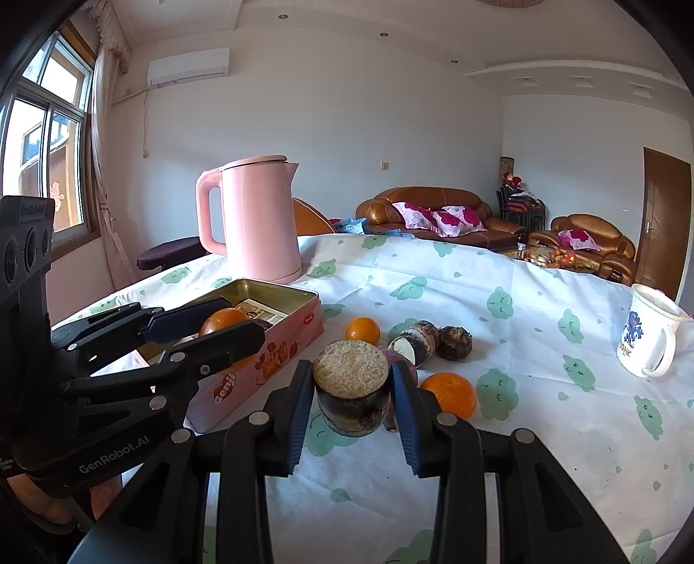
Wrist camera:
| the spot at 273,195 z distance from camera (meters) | 0.41 |
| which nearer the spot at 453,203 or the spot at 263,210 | spot at 263,210 |
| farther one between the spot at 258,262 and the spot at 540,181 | spot at 540,181 |
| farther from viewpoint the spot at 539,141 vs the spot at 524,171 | spot at 524,171 |
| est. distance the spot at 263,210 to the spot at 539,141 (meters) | 4.66 |
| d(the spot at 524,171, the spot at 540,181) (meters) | 0.36 |
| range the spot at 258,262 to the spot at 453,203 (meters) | 3.13 |
